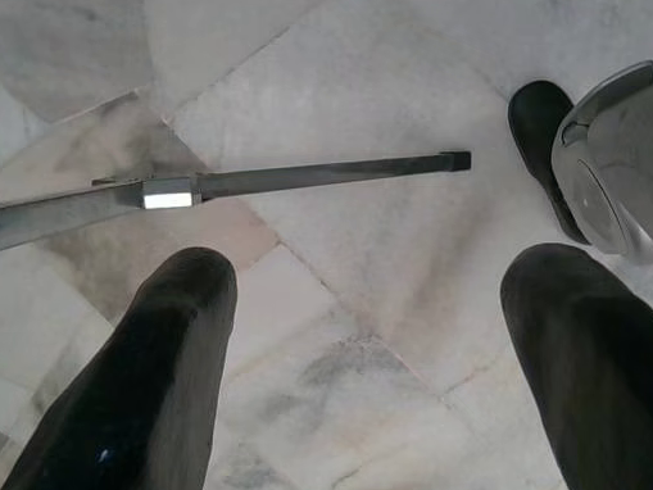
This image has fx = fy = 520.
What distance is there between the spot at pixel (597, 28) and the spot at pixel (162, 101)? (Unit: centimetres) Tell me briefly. Straight line: 52.5 cm.
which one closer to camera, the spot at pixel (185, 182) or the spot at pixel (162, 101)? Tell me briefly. The spot at pixel (185, 182), by the look of it.
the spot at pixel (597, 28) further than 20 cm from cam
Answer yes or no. yes
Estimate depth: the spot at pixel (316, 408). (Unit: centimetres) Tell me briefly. 71.5 cm.
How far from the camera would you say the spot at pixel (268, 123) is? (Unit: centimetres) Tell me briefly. The depth is 64.3 cm.
